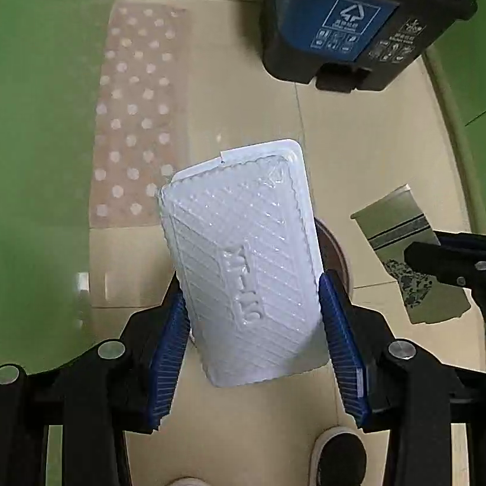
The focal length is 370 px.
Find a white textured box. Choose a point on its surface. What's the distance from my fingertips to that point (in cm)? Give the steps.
Where the fingertips would meet: at (255, 287), depth ≈ 13.1 cm
White textured box: at (237, 219), depth ≈ 10.0 cm
Ahead = object depth - fingertip depth = 10.0 - 13.1 = -3.1 cm
Right of the fingertips ≈ -0.5 cm
Down from the fingertips ≈ -2.7 cm
Straight-line distance = √(ahead² + right² + down²) = √((-3.1)² + (-0.5)² + (-2.7)²) = 4.1 cm
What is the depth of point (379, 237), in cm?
20.2
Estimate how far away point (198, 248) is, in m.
0.100
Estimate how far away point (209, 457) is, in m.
0.559
